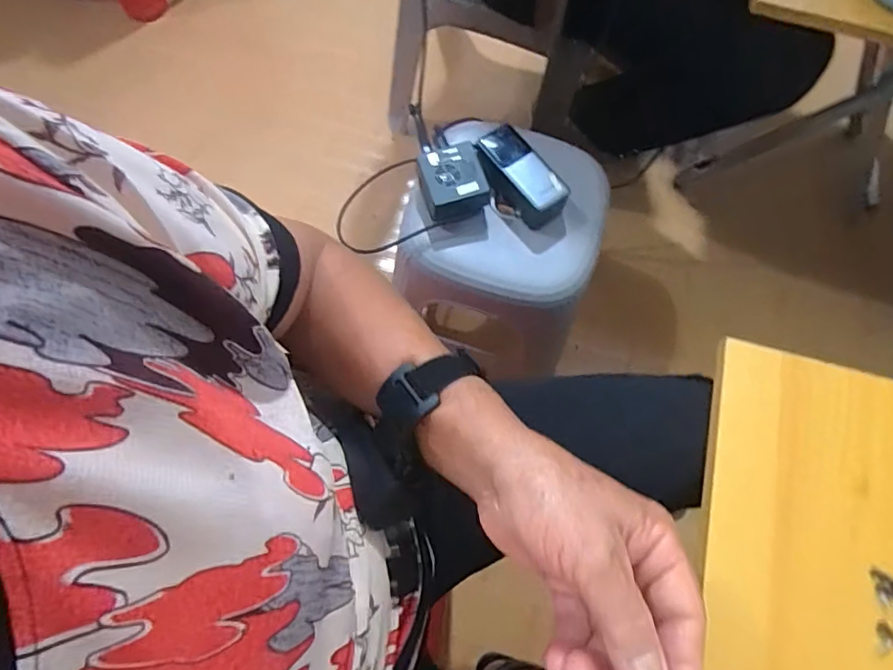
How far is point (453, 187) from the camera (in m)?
0.659
